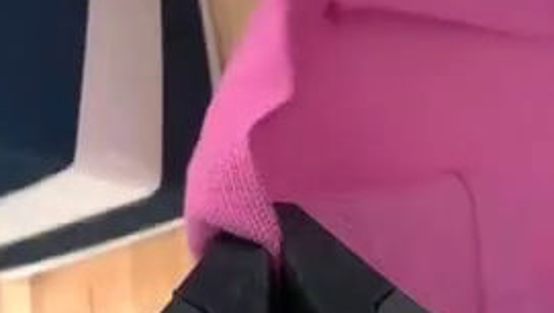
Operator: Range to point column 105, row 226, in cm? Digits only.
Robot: 35.4
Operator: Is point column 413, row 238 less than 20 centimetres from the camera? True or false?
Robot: False
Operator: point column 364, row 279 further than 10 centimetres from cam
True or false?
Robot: False
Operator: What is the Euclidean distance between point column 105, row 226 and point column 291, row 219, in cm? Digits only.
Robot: 27.1
